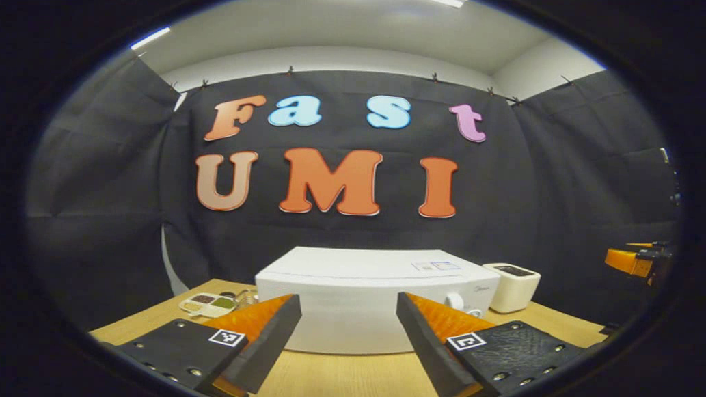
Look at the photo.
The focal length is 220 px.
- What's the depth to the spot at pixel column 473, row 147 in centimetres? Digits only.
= 89.3
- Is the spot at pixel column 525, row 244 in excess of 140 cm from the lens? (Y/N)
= N.
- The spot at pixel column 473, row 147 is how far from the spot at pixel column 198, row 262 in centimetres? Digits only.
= 147.3
